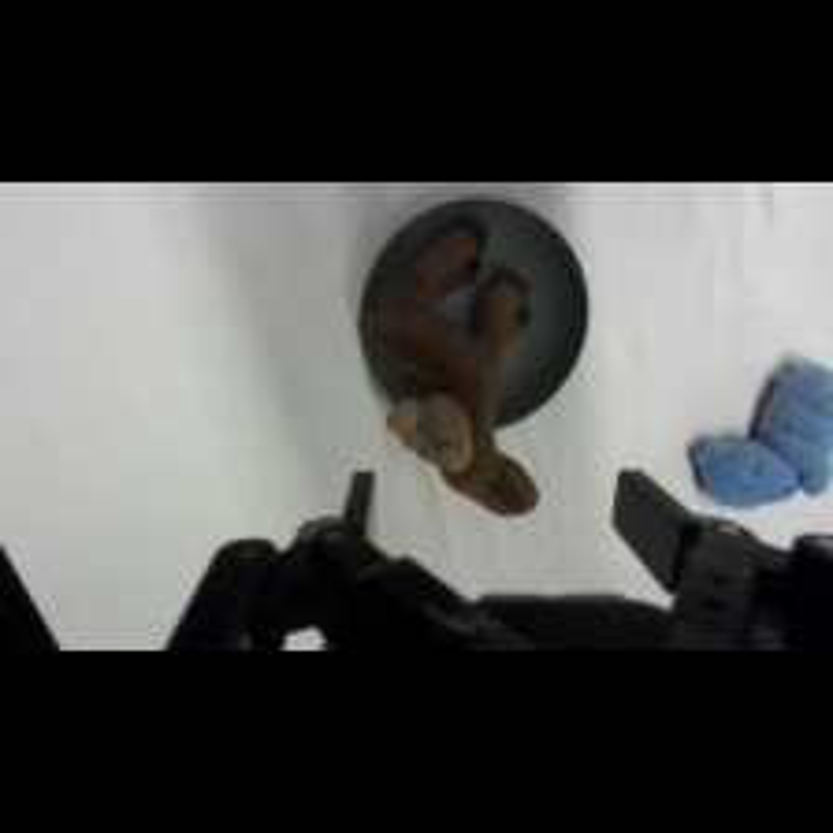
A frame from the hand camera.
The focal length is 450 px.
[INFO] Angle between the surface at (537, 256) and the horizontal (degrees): 63
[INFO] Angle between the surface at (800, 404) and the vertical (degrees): 41
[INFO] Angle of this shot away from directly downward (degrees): 15
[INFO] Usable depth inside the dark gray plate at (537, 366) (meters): 0.052
